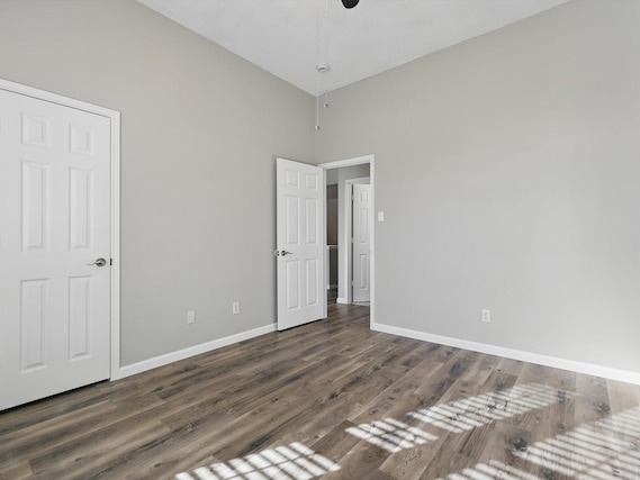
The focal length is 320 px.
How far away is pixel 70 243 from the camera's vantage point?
2393 mm

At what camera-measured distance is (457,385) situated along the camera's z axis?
2.43 m

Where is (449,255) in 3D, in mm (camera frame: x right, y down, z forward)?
(1352, 164, 3342)

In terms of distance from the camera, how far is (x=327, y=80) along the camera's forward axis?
13.3 ft

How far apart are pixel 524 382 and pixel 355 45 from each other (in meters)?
3.45

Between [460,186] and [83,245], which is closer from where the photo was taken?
[83,245]

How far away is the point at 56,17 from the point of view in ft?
7.57

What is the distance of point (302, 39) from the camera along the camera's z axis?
3254 mm

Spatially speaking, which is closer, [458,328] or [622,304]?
[622,304]

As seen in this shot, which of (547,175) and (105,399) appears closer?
(105,399)

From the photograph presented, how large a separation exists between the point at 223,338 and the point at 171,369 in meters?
0.64

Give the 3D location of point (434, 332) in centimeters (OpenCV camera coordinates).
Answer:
(124, 99, 344)

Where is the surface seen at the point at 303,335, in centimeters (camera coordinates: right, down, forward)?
(-19, 111, 375)

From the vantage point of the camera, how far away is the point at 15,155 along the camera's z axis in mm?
2137

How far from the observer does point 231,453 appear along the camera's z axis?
169cm

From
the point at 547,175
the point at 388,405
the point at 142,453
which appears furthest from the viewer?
the point at 547,175

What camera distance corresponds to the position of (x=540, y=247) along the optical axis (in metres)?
2.81

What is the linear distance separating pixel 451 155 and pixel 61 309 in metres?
3.66

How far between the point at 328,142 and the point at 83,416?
3728mm

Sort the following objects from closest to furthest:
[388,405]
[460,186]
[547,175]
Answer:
[388,405] → [547,175] → [460,186]

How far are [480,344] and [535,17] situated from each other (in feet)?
9.93

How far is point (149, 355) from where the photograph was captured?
9.26 ft

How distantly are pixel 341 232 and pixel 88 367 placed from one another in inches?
157
